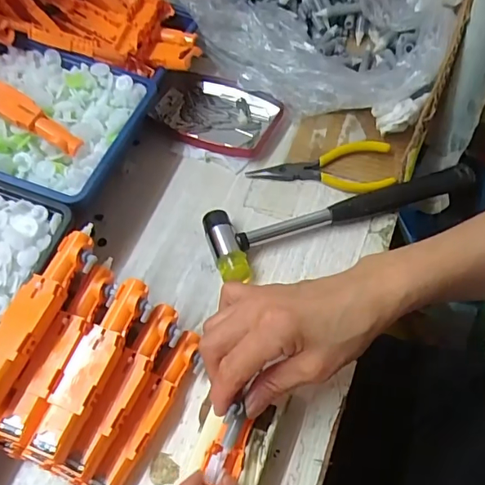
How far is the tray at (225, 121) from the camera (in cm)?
45.4
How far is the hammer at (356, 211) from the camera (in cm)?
39.8
